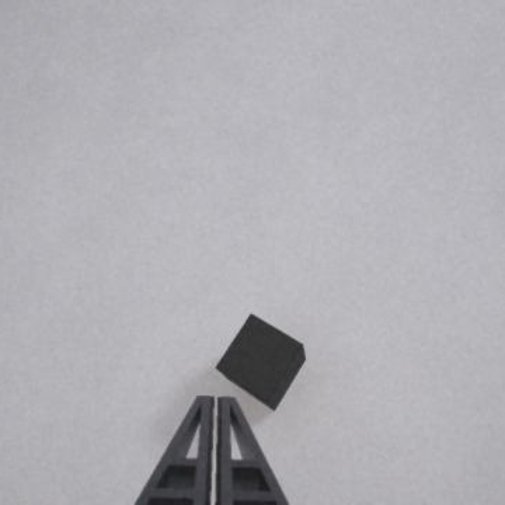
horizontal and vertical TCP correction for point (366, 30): Right by 7 cm, then up by 11 cm
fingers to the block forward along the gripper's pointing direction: 3 cm
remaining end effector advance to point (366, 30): 16 cm
